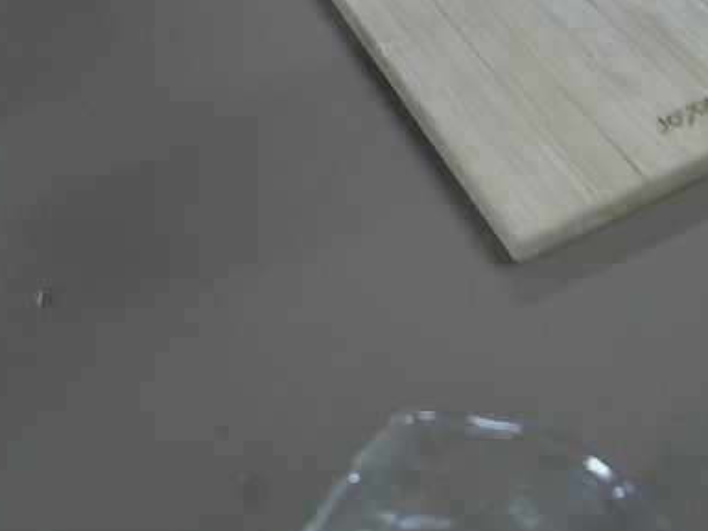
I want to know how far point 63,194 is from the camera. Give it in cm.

44.5

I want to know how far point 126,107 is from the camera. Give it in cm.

47.4

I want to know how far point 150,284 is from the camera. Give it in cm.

39.9

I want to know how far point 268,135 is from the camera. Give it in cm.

44.0

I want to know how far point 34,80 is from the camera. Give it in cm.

50.5

